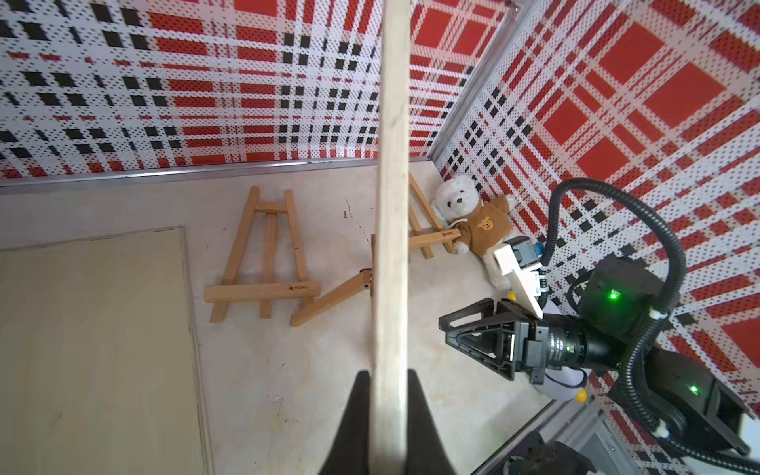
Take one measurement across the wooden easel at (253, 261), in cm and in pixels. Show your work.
Actual size ≈ 20.2 cm
Edge pixels: (241, 217), (269, 318)
Apparent size = √((269 − 241)² + (318 − 217)²) = 105 px
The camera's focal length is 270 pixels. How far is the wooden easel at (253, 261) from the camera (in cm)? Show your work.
Depth = focal length × actual size / apparent size = 270 × 20.2 / 105 = 51.9 cm
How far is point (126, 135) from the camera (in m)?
0.519
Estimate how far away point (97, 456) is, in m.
0.339
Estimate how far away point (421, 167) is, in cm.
87.8
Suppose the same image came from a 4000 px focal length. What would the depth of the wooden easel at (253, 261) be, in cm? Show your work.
Depth = focal length × actual size / apparent size = 4000 × 20.2 / 105 = 769.5 cm
